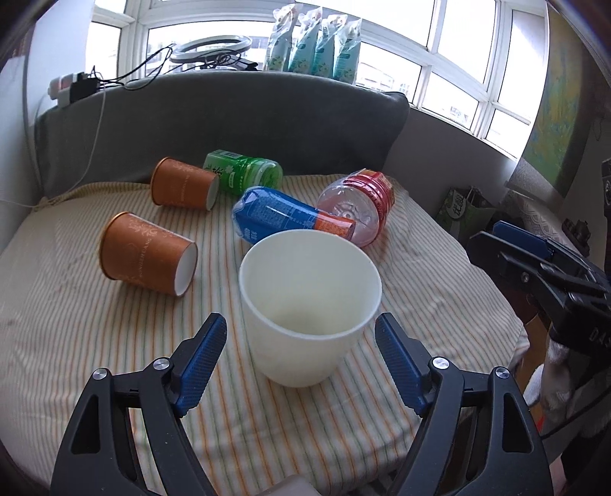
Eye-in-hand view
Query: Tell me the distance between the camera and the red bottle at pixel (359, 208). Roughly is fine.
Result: It's about 25 cm away.
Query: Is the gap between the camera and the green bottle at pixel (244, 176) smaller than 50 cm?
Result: yes
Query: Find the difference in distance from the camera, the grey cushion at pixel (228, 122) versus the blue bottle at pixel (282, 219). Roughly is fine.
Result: Just about 14 cm.
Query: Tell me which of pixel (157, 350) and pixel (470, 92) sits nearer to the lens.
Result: Pixel (157, 350) is in front.
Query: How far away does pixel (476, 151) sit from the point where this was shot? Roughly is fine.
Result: Approximately 54 cm.
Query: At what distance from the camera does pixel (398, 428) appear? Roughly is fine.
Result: About 14 cm from the camera.
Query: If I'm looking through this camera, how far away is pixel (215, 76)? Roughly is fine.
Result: The camera is 30 cm from pixel (215, 76).
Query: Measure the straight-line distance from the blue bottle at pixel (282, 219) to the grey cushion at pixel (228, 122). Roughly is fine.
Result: Estimated: 27 cm.
